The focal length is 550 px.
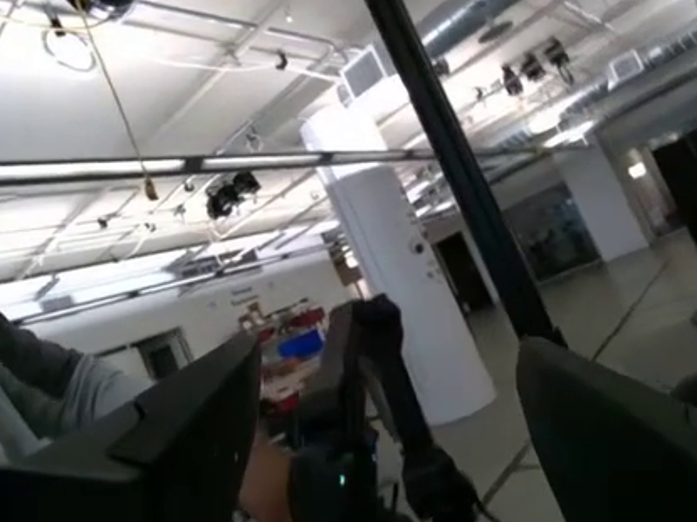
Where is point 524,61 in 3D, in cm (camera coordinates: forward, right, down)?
(526.3, 168.9, -191.7)

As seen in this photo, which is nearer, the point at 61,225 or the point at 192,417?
the point at 192,417

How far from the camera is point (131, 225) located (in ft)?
16.942

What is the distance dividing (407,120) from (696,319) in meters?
3.976

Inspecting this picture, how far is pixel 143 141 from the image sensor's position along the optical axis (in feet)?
13.403

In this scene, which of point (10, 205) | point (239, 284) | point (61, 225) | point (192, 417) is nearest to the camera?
point (192, 417)

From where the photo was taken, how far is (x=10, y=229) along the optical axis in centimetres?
444.1

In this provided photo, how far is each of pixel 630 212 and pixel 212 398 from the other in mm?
5673

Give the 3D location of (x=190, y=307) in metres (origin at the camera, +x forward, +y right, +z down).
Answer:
(5.258, -1.533, 0.457)

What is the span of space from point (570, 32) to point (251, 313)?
405.7 centimetres

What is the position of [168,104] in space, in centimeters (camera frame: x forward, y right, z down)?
(382.3, -126.9, -110.0)

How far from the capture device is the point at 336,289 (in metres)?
5.381

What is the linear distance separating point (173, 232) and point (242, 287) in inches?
34.82

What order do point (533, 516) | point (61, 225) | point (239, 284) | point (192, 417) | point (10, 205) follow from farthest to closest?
point (239, 284), point (61, 225), point (10, 205), point (533, 516), point (192, 417)

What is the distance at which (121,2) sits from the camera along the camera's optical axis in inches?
91.68

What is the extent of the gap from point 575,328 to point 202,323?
11.013 ft

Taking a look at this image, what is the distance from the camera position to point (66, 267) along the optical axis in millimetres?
5189

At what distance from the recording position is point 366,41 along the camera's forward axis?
13.494ft

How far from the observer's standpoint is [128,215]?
5.125 meters

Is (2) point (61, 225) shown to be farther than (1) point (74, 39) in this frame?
Yes

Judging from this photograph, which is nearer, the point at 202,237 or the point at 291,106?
the point at 291,106

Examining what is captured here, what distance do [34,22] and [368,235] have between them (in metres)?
2.776

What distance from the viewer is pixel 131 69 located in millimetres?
3306
